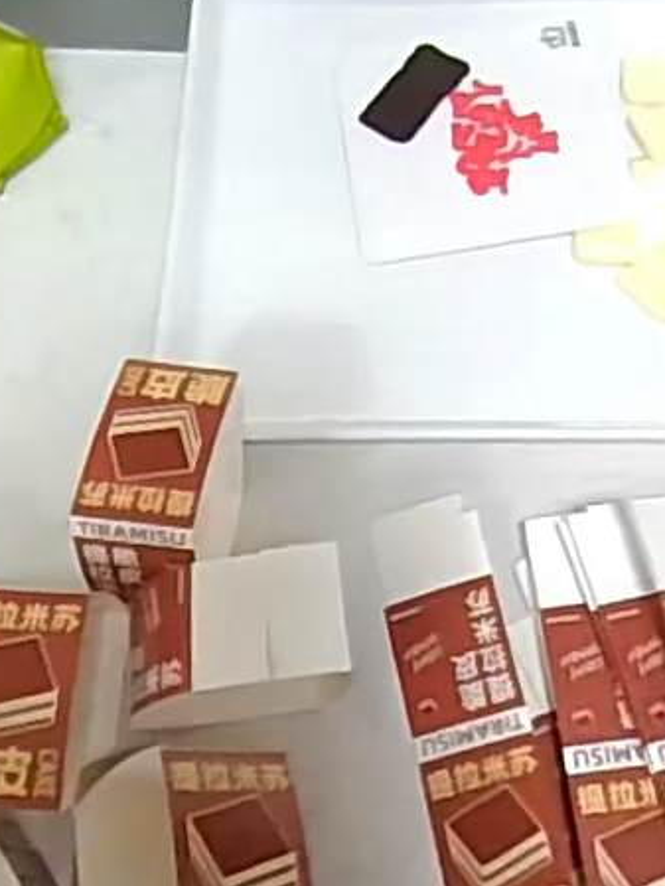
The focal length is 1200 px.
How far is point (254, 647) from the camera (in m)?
0.543
